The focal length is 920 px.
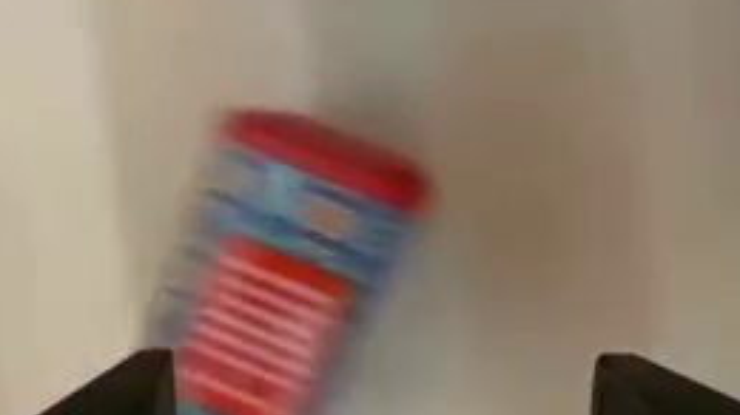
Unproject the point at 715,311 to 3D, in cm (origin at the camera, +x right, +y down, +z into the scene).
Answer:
(8.9, 2.7, 25.1)

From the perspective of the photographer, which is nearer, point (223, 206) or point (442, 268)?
point (223, 206)

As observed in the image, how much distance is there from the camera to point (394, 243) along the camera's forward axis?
0.188 meters

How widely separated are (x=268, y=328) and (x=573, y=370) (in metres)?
0.102

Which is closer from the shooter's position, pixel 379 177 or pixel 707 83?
pixel 379 177

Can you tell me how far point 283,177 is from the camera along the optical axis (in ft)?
0.607

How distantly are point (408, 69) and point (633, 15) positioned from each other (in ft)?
0.192

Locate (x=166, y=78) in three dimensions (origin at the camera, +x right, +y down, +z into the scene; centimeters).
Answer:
(-5.7, -3.6, 25.2)

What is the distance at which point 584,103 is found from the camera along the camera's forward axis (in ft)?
0.812

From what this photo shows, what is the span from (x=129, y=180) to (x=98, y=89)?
0.027 meters

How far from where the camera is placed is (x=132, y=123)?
0.254 meters

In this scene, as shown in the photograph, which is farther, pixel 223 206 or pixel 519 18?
pixel 519 18

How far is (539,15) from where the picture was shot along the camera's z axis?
246 mm

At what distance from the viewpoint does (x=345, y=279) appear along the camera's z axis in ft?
0.611

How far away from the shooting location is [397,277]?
0.254 metres

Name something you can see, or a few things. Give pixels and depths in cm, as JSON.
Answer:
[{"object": "red box", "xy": [280, 314], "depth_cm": 18.7}]

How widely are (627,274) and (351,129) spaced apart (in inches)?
3.24

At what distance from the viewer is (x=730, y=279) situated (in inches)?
9.83
